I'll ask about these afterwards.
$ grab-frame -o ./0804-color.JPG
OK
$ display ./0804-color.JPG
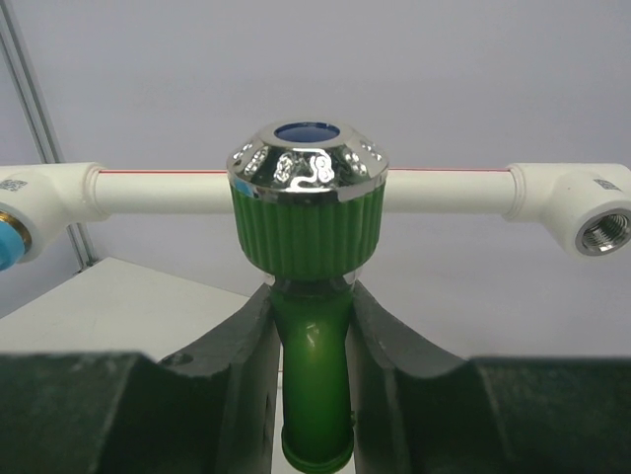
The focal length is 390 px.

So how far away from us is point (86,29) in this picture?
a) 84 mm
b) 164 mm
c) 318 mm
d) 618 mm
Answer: d)
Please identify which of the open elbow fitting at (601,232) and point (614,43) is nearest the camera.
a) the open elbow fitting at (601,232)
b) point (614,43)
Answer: a)
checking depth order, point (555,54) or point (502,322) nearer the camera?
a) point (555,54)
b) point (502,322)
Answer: a)
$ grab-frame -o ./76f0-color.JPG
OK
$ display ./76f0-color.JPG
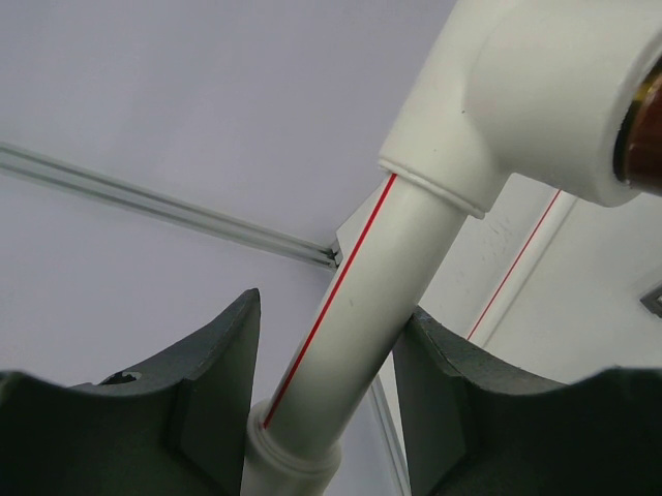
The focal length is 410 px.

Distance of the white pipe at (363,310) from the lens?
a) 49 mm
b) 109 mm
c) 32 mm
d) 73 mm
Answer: b)
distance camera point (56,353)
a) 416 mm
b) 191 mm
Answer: a)
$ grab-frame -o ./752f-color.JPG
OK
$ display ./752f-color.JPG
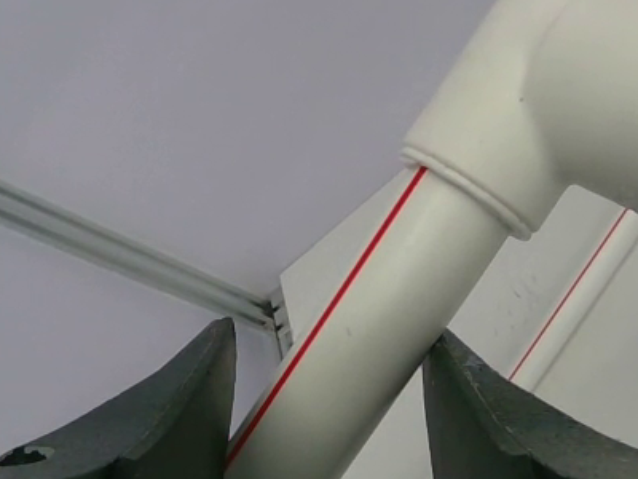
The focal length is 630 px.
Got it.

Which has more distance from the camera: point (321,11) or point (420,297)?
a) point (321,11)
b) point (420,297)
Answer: a)
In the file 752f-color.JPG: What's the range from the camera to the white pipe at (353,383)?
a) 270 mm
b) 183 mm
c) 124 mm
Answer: c)
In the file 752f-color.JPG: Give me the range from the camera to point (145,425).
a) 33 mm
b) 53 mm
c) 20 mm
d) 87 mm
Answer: d)
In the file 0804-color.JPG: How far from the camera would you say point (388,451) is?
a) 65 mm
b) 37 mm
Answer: a)
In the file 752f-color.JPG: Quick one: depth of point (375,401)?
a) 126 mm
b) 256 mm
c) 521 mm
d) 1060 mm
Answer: a)
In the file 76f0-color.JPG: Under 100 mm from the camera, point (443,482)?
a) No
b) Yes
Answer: b)
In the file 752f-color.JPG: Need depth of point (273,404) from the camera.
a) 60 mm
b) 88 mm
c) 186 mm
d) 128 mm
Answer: d)
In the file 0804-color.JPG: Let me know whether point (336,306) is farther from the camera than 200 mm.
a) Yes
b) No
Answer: b)
